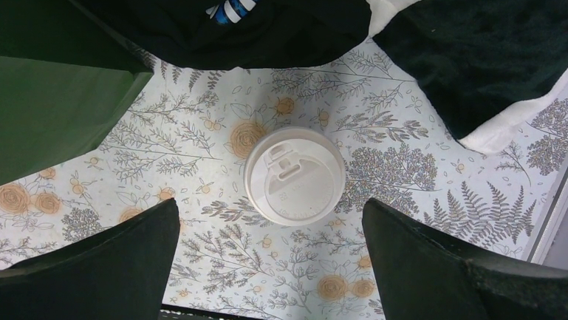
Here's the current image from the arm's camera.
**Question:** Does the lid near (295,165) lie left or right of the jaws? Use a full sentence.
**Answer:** To grasp the lid near (295,165), the jaws have to slide right.

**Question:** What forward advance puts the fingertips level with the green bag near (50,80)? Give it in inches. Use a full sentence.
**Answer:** In the gripper's forward direction, the gap from the tips to the green bag near (50,80) measures 2.9 in.

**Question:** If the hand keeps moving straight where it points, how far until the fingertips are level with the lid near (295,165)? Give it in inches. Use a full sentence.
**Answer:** In the pointing direction, the distance still to close between the jaws and the lid near (295,165) is 3.5 in.

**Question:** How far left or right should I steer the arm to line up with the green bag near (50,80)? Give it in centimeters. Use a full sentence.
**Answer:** The lateral offset of the green bag near (50,80) from the gripper fingertips is 12.7 cm to the left.

